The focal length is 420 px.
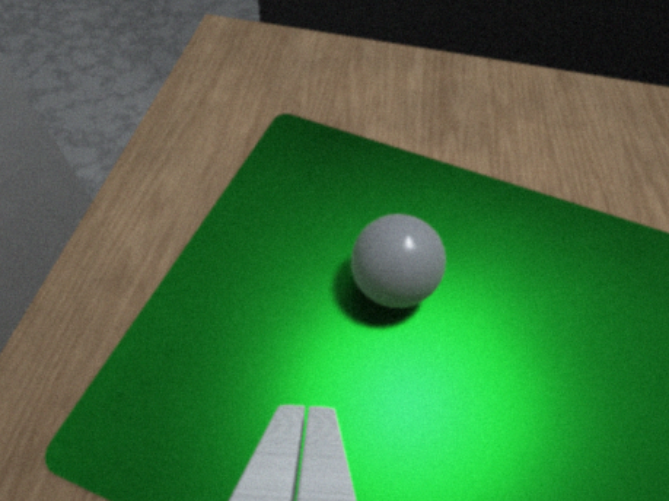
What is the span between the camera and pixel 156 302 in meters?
0.261

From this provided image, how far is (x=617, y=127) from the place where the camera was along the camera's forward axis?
0.392 m

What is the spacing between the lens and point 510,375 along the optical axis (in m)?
0.254

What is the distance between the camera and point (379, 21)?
0.650 metres

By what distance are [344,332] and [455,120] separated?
0.229 m

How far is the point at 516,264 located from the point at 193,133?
0.270 m

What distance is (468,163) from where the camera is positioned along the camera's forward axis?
1.154 ft

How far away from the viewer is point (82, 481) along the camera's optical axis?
0.675 feet

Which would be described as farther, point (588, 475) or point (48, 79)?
point (48, 79)

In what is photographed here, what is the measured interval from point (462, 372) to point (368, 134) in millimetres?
208

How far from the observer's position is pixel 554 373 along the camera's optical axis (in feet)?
0.843

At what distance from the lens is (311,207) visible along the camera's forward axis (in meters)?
0.312

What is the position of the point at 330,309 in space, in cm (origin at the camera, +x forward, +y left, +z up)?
(26.8, 0.3, -3.8)

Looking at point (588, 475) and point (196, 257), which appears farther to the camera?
point (196, 257)

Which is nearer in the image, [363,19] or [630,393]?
[630,393]

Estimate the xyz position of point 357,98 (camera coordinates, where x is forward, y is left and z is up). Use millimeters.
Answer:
(387, -21, 138)

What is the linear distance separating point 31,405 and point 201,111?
250 mm

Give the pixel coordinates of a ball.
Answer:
(398,261)
